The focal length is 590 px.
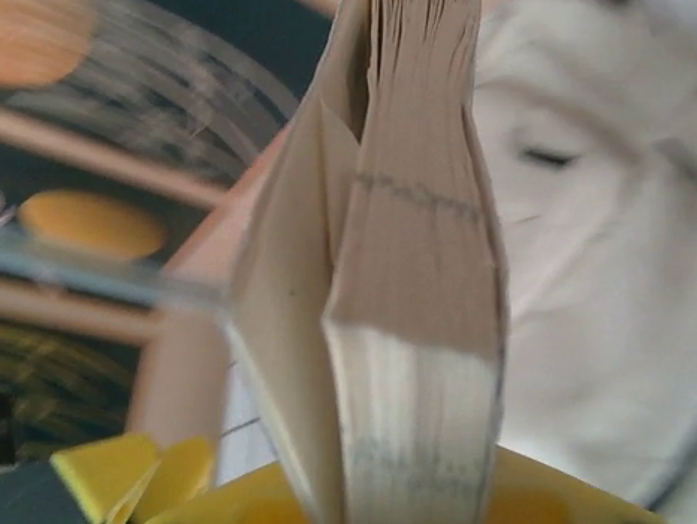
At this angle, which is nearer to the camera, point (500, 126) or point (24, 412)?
point (500, 126)

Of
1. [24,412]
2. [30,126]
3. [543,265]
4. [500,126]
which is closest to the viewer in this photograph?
[543,265]

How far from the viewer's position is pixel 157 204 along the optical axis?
763 millimetres

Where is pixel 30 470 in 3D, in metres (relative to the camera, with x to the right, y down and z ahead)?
(-0.127, 0.083, 0.245)

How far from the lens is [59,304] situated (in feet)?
2.834

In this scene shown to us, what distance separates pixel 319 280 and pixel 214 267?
34.34 inches

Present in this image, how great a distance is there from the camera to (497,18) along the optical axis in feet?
1.526

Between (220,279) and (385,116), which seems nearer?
(385,116)

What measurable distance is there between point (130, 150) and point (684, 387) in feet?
1.938

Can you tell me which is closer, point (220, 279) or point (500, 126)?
point (500, 126)

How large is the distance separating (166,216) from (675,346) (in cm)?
64.9

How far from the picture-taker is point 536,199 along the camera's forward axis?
0.373 metres

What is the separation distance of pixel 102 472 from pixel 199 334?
0.723m

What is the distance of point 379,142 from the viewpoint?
0.063 meters

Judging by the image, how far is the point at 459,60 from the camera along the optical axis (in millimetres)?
69

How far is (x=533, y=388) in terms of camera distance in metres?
0.329

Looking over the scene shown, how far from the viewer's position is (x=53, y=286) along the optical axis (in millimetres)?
869

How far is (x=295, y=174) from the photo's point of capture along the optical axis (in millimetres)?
63

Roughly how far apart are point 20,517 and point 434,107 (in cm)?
25.1

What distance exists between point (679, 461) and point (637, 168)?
159 mm

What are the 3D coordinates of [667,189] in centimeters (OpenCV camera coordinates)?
(17.4, -4.0, 31.0)

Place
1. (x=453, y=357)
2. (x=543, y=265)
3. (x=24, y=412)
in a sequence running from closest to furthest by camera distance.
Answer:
(x=453, y=357), (x=543, y=265), (x=24, y=412)

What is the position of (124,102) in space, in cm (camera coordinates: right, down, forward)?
(-22.3, -16.0, 59.9)
